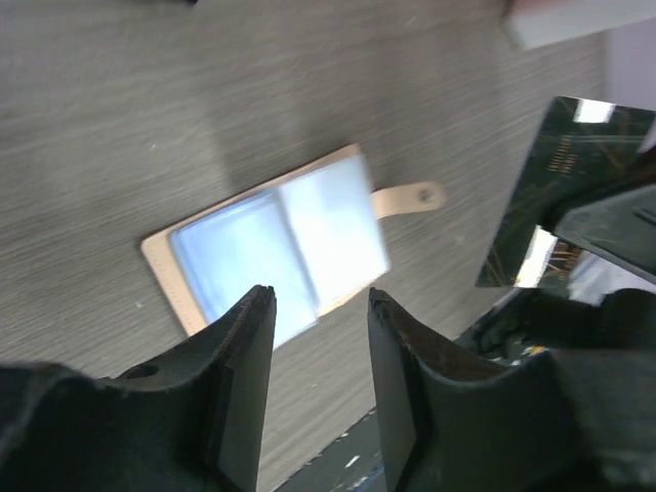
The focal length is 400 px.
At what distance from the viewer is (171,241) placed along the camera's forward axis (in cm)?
22.0

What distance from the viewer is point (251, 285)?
0.813 ft

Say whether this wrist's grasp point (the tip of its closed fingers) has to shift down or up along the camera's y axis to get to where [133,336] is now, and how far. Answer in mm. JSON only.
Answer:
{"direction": "down", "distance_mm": 30}

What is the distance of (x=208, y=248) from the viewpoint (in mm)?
228

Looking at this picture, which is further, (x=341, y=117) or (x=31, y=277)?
(x=341, y=117)

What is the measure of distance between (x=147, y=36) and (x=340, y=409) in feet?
0.928

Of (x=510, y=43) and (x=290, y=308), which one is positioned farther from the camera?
(x=510, y=43)

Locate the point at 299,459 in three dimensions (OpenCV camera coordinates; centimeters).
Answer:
(-2.2, 16.0, 30.2)

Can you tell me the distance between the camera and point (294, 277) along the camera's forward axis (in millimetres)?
266

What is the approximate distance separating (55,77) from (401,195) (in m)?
0.219

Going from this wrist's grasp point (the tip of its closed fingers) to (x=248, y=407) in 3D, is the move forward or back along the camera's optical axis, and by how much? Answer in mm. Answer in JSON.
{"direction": "back", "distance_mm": 56}

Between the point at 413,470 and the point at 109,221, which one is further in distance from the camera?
the point at 109,221

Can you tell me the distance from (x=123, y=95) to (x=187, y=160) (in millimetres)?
43

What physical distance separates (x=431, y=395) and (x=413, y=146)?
0.293 metres

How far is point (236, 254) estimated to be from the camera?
23.8 cm

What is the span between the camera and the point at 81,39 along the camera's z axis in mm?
186

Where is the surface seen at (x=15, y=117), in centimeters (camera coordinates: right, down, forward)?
(-13.8, -5.8, 17.6)

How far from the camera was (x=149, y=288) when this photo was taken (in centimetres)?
21.9

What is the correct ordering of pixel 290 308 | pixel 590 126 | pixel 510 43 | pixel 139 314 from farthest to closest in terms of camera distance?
pixel 510 43 → pixel 290 308 → pixel 139 314 → pixel 590 126

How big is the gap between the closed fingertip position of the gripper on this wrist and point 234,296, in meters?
0.108

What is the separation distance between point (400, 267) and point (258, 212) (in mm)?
144

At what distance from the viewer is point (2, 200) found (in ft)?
0.580

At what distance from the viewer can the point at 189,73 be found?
0.711ft

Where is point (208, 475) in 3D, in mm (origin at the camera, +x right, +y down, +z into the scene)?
(-21, 40, 70)

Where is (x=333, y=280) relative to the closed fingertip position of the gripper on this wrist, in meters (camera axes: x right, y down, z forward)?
(0.007, 0.004, 0.135)

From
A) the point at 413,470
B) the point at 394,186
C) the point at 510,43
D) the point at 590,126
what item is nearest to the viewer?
the point at 413,470

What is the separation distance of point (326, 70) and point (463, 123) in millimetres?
156
